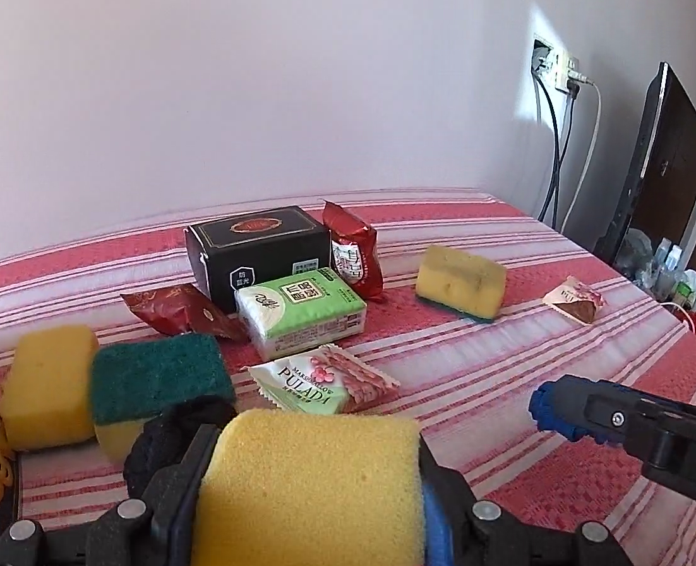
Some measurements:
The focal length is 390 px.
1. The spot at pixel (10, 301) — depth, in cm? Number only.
24.1
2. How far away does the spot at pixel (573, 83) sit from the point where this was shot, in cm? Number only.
62.8
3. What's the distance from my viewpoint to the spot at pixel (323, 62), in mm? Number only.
411
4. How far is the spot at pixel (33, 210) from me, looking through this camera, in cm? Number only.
31.1
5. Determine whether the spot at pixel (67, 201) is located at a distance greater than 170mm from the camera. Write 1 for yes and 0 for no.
1
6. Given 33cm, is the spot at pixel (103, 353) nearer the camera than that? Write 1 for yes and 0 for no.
1
